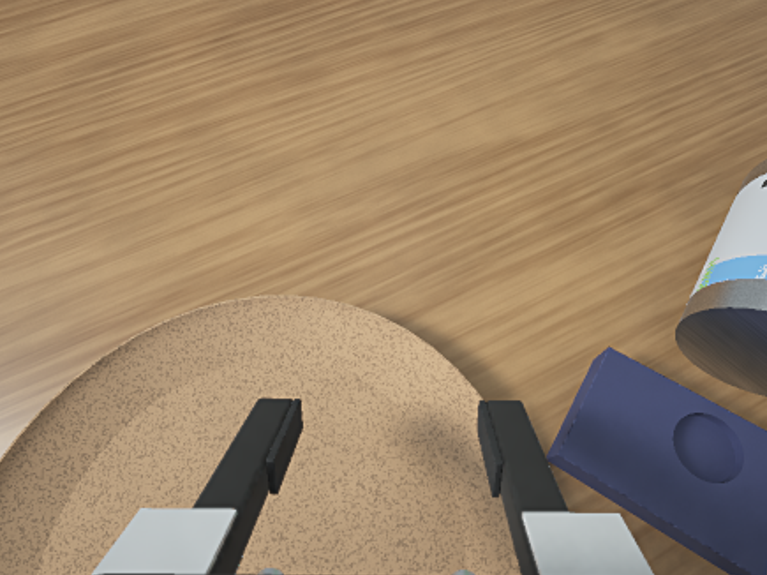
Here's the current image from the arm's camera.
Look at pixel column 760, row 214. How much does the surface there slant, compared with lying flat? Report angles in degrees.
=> Approx. 57°.
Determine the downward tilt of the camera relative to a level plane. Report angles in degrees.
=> Approx. 63°.
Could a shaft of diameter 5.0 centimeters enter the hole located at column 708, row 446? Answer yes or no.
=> No.
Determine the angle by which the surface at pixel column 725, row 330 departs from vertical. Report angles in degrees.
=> Approx. 0°.
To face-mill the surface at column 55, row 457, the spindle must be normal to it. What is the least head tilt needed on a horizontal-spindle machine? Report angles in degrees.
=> Approx. 69°.
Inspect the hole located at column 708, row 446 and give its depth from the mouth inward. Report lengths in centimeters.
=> Approx. 0.5 centimeters.
